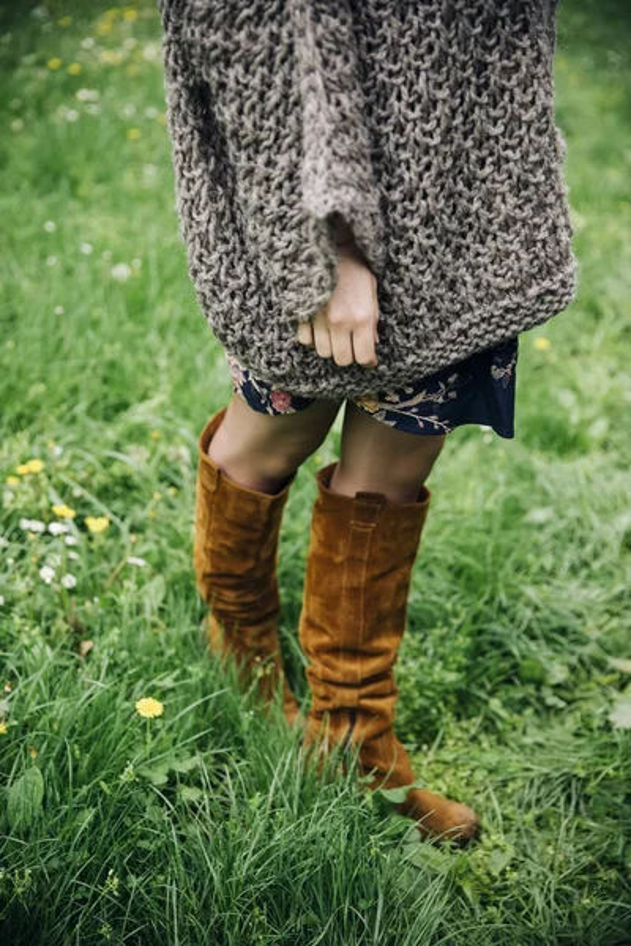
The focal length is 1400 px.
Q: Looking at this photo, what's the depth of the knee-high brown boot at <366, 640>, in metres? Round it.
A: ~1.5 metres
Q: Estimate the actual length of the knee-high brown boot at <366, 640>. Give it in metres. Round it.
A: ~0.4 metres
